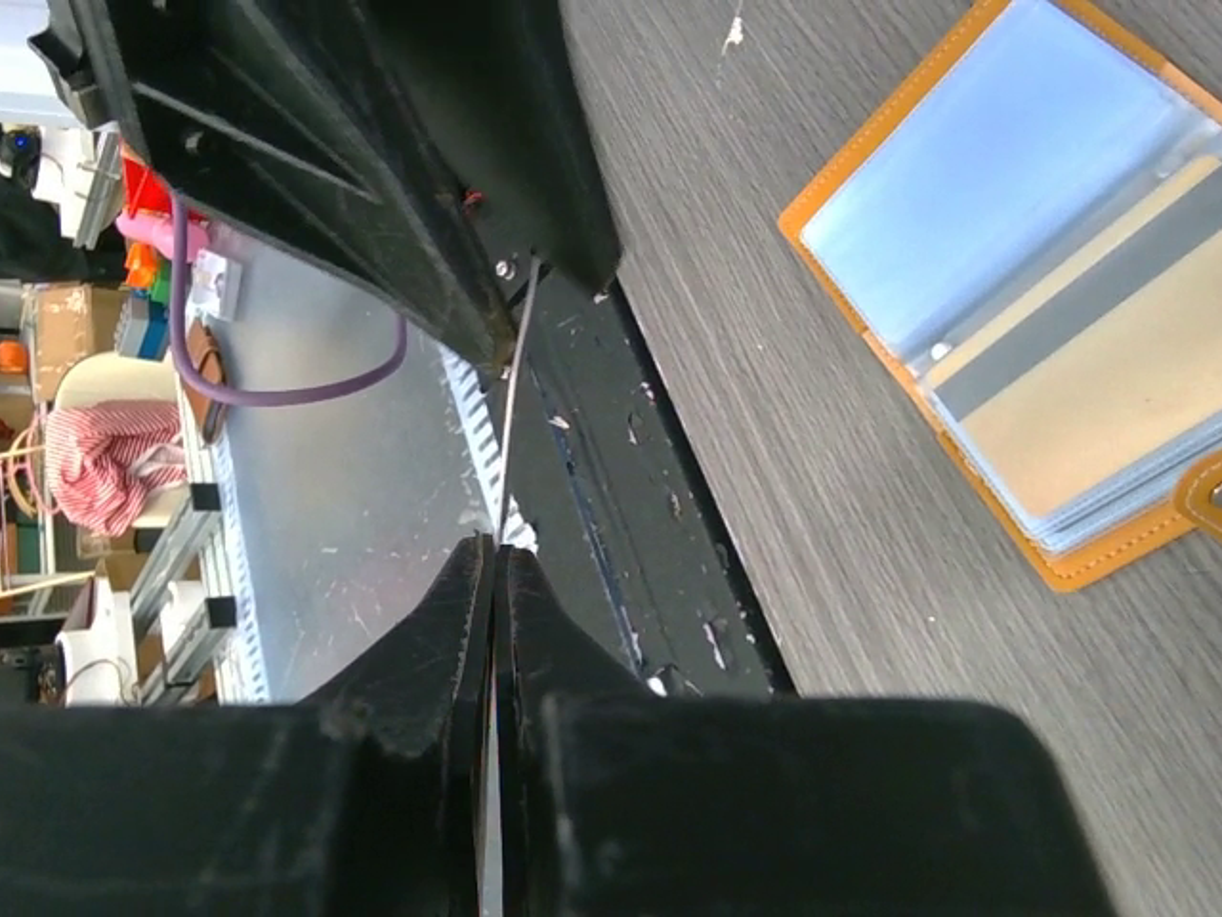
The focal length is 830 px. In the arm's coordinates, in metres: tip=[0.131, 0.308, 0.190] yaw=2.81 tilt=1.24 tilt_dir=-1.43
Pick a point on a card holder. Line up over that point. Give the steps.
Card holder: at (1053, 228)
Spot straight below the gripper: (945, 560)
Offset right in the image ≈ 0.041 m
Offset up in the image ≈ 0.092 m
Image right, in the arm's axes = (cos(yaw), sin(yaw)) = (cos(2.81), sin(2.81)) = (-0.946, 0.326)
Image up, in the arm's axes = (-sin(yaw), cos(yaw)) = (-0.326, -0.946)
Move = offset right * image right + offset up * image up = 0.041 * (-0.946, 0.326) + 0.092 * (-0.326, -0.946) = (-0.069, -0.074) m
Goal = tip + move = (0.131, 0.308) + (-0.069, -0.074) = (0.062, 0.234) m
Length of the move = sqrt((-0.069)^2 + (-0.074)^2) = 0.101 m
Lined up to begin with (within 0.02 m)? 0.101 >= 0.02, so no
